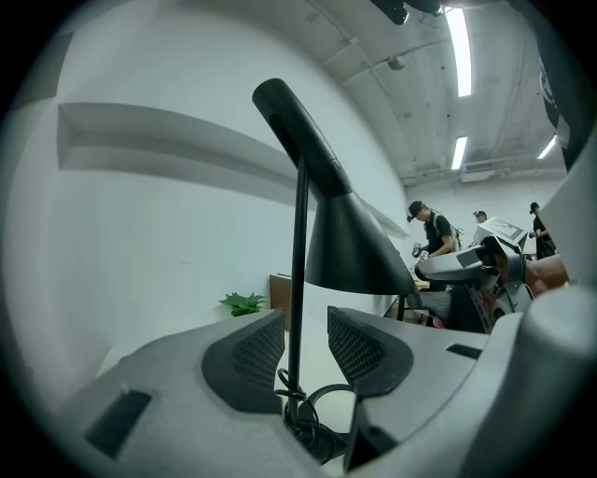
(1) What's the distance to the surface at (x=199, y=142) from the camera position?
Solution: 16.0 inches.
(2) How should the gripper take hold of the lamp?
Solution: Gently by its thin pole, avoiding the cord
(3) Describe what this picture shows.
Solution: A fisheye view from a gripper shows a black desk lamp standing between two dark textured fingers in a white room, with a few people in dark clothes and caps in the background.
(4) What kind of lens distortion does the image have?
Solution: Fisheye, with dark rounded corners
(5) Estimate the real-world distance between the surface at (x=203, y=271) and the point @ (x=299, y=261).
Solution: 18.8 inches.
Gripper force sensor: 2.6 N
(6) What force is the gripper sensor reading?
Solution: 2.6 N
